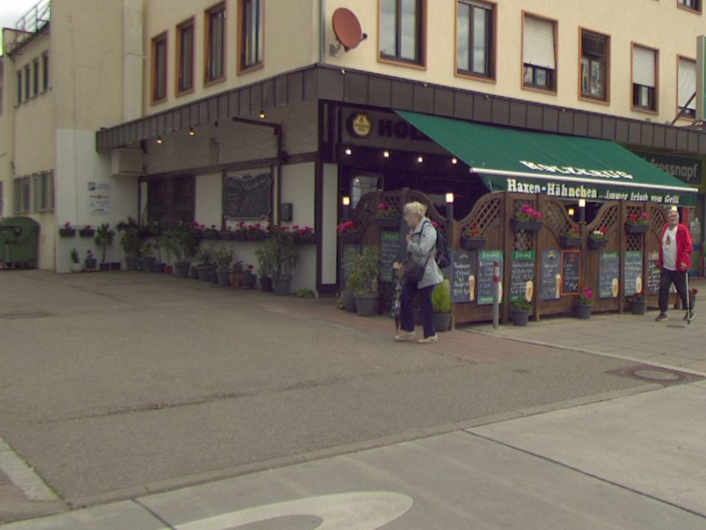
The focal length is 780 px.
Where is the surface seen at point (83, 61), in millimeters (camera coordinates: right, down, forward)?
(-7001, -5142, 21106)

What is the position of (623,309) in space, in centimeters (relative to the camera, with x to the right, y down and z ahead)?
(460, 74, 1286)

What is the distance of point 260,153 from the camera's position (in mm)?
15932

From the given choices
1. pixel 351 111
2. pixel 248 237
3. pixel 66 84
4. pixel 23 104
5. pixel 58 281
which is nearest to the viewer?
pixel 351 111

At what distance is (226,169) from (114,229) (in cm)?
590

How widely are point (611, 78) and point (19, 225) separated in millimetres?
16421

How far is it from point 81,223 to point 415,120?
12.0 meters

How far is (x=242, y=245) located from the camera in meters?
16.8

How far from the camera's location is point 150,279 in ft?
58.6

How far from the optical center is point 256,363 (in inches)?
322

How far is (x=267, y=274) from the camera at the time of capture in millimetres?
15217

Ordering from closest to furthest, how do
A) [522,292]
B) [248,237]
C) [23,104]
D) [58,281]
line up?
[522,292] → [248,237] → [58,281] → [23,104]

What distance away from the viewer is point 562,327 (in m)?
10.7

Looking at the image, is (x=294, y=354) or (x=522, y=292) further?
(x=522, y=292)

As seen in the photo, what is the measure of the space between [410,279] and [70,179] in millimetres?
14002

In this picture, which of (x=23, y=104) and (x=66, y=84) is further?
(x=23, y=104)

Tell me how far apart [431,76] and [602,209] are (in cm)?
503

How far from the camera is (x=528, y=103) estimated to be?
1431cm

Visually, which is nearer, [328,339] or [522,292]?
[328,339]

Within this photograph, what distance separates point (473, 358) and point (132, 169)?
14929 millimetres

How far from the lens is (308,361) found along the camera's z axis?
823 centimetres

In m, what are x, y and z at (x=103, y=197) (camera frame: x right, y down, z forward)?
(-6.58, -1.75, 21.54)

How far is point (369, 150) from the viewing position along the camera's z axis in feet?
47.7
